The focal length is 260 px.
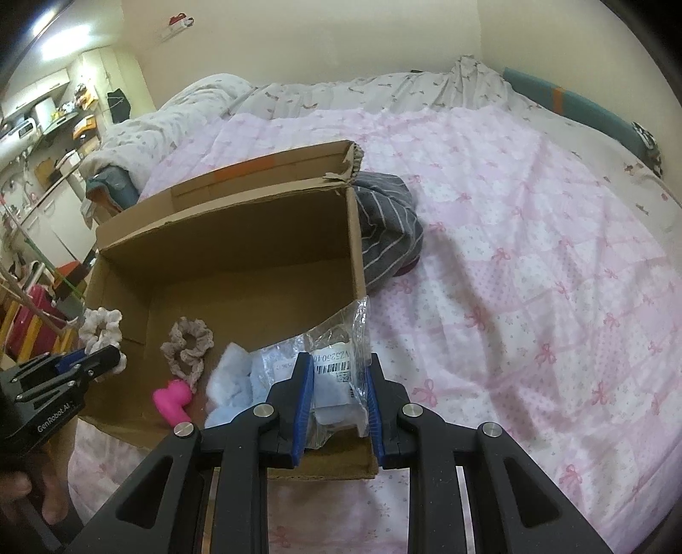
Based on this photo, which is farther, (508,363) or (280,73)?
(280,73)

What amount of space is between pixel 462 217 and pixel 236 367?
321 mm

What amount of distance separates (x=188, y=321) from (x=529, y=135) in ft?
2.795

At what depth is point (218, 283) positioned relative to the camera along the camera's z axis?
0.910ft

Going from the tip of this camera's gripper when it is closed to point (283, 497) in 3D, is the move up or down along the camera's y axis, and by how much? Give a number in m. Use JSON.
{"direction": "down", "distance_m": 0.126}

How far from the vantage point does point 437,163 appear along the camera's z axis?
41.9cm

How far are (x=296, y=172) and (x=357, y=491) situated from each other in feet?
1.202

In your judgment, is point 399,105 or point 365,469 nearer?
point 365,469

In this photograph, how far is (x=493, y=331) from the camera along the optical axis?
220 millimetres

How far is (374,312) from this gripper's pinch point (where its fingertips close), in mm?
146

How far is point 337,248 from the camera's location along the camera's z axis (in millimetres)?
246

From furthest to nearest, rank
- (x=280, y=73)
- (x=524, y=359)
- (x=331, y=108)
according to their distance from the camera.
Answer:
(x=280, y=73) → (x=331, y=108) → (x=524, y=359)

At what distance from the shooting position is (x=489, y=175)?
0.379m

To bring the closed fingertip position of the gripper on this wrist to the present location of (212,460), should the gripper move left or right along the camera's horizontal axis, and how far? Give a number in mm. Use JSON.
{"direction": "left", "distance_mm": 39}

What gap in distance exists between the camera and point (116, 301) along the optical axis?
224 mm

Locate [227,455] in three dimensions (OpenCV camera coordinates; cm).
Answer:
(-3.0, 4.2, 5.6)

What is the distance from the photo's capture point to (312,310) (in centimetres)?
25.0

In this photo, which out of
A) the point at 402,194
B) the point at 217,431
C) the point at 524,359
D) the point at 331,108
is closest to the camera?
the point at 217,431

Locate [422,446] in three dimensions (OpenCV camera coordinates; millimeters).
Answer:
(23, 41, 60)

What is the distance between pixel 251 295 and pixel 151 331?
0.155 metres

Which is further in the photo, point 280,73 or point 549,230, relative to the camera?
point 280,73

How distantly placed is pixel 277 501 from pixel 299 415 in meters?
0.155

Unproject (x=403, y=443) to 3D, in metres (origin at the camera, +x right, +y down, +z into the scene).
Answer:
(0.019, 0.043, 0.066)

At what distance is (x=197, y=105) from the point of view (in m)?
0.642

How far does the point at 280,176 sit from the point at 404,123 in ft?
1.475

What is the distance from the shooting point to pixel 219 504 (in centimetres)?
4.0

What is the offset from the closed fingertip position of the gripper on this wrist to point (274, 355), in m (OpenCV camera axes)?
(-0.038, -0.002, 0.016)
